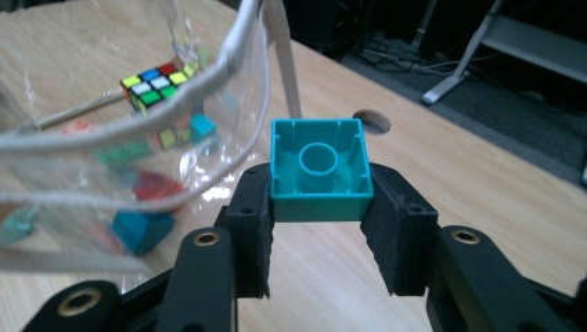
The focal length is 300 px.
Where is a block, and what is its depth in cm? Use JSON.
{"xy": [320, 188], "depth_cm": 9.5}
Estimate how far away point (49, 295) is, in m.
0.211
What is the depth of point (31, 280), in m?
0.217
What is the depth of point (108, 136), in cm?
8.5
